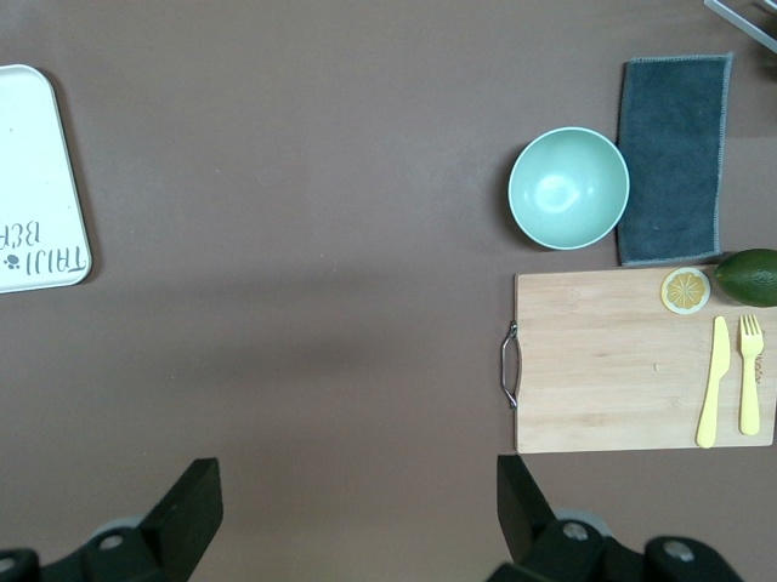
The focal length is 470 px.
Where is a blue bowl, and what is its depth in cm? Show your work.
Position in the image: (567, 188)
Opposite edges: (569, 127), (569, 249)
Span in the image = 249 - 127 = 122 px
Actual span ≈ 13.4 cm
Depth = focal length × actual span / span in the image = 470 × 13.4 / 122 = 51.6 cm
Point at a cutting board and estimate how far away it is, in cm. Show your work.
Position in the image: (613, 364)
Opposite edges: (643, 270), (648, 448)
Span in the image = √((648 - 643)² + (448 - 270)²) = 178 px
Actual span ≈ 23.3 cm
Depth = focal length × actual span / span in the image = 470 × 23.3 / 178 = 61.5 cm
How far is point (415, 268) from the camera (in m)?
0.585
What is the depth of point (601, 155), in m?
0.525
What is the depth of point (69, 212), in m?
0.578
